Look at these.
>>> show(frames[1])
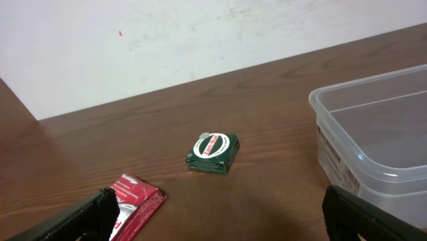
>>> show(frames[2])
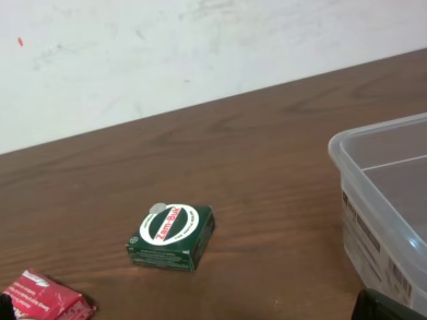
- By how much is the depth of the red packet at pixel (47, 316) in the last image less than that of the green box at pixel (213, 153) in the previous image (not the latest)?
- 0.049 meters
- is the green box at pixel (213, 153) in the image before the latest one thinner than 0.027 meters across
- nope
